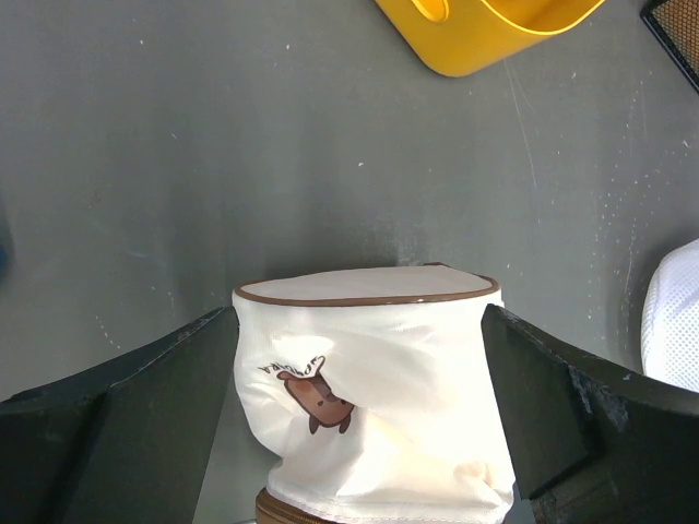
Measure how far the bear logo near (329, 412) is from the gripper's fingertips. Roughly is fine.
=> about 12 cm
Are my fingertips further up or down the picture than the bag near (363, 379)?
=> up
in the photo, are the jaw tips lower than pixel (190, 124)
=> yes
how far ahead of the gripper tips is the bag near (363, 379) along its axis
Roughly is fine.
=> about 2 cm
